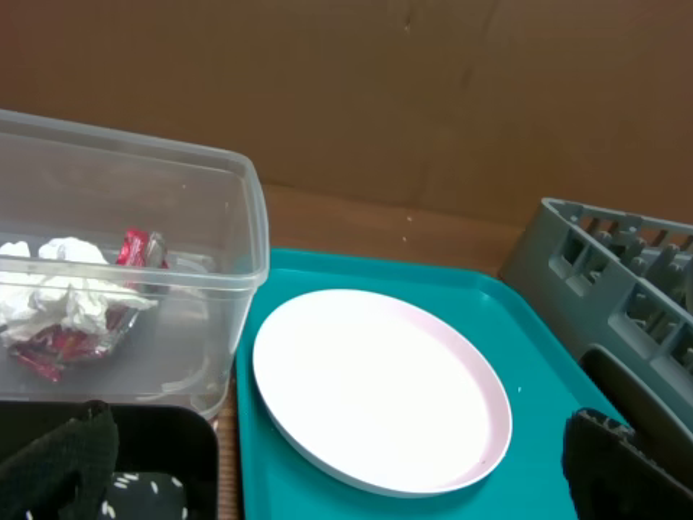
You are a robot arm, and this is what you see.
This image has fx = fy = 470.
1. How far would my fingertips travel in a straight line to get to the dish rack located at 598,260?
Close to 43.2 cm.
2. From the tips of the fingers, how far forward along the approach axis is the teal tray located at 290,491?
Looks like 10.5 cm.
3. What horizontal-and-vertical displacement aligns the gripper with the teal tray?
Correction is 2.7 cm left and 15.6 cm down.
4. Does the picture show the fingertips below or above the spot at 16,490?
In the picture, the fingertips are above the spot at 16,490.
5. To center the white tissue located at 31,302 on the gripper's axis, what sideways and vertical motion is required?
You'd move 14.5 cm left and 4.2 cm down.
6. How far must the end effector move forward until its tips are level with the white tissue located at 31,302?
Close to 11.7 cm.
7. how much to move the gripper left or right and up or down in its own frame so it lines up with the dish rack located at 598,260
Move 24.6 cm right and 12.4 cm down.
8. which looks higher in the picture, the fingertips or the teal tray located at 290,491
The fingertips are higher in the picture.
